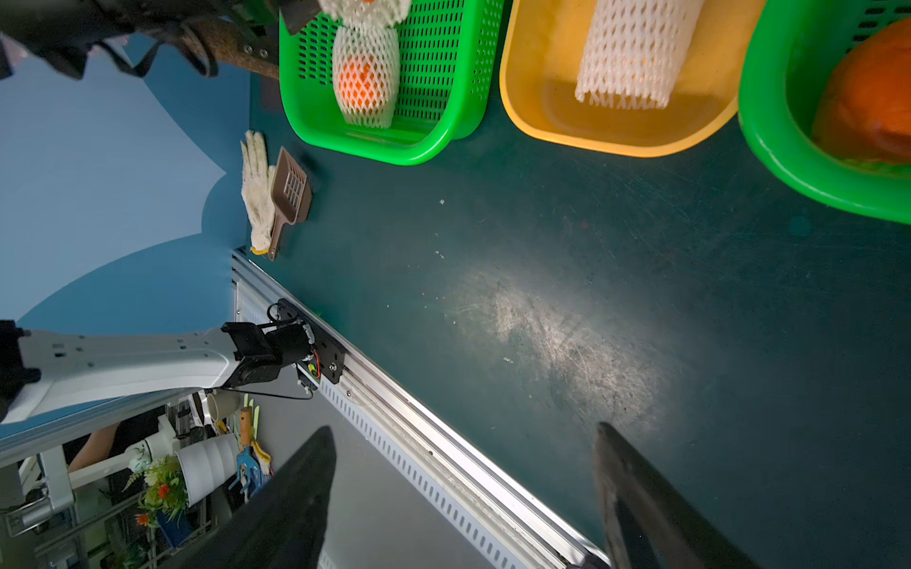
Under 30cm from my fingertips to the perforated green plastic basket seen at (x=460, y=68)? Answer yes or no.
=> Yes.
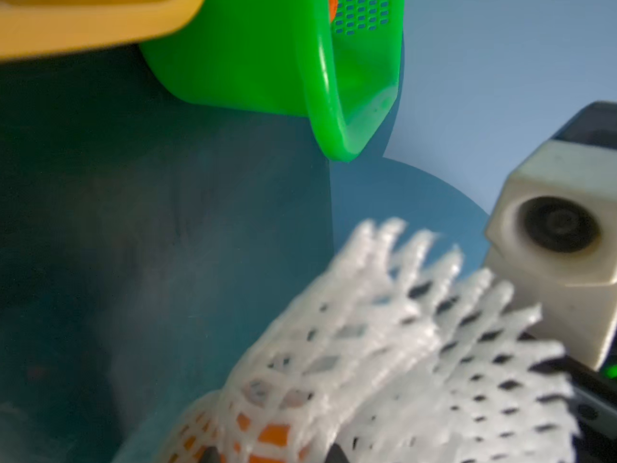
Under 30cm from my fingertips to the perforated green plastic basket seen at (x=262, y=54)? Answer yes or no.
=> Yes.
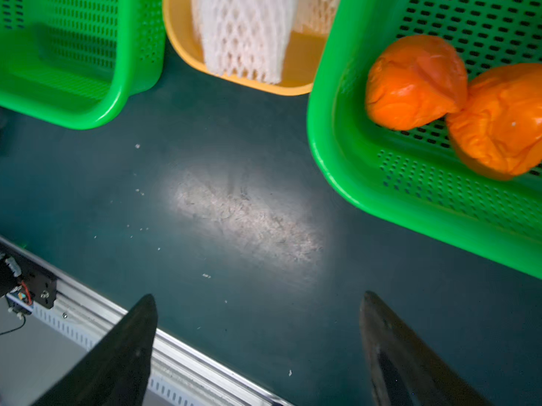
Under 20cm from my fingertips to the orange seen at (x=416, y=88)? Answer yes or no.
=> Yes.
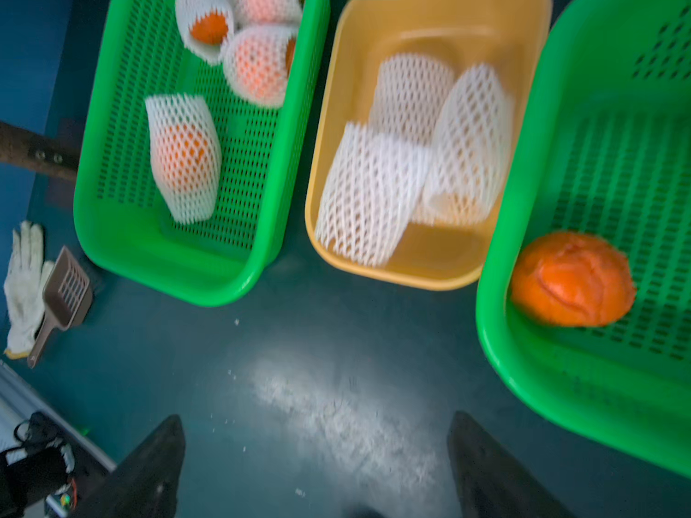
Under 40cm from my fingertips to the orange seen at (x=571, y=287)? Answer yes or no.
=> Yes.
